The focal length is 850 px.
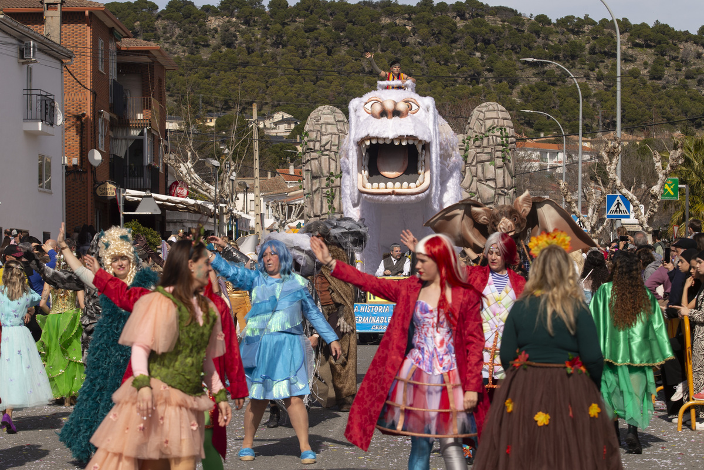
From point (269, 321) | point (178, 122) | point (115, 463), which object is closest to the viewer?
point (115, 463)

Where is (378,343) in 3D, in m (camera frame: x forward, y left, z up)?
(13.03, -0.40, -1.66)

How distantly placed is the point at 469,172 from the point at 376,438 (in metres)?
4.35

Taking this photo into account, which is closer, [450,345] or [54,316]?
[450,345]

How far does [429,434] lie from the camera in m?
4.39

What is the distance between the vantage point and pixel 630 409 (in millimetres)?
6211

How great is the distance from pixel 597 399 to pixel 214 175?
35234 mm

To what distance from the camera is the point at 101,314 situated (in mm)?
6379

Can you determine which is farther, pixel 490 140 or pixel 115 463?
pixel 490 140

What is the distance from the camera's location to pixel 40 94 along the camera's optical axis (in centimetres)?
2284

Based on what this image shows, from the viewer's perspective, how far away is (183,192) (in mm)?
32938

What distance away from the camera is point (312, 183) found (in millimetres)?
10484

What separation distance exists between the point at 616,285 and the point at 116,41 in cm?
2899

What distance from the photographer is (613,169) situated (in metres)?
16.5

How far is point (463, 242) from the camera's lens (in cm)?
727

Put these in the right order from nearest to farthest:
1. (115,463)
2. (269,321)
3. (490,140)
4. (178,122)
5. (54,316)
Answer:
1. (115,463)
2. (269,321)
3. (54,316)
4. (490,140)
5. (178,122)

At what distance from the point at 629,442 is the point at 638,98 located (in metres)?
64.7

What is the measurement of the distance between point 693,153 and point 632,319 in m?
24.0

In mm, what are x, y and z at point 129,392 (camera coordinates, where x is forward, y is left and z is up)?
(3926, 1022, -725)

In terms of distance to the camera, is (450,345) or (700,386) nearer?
(450,345)

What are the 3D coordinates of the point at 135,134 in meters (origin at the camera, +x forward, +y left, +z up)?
(33.12, 8.42, 3.91)

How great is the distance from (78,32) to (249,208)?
160 ft

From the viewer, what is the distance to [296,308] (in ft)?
20.2
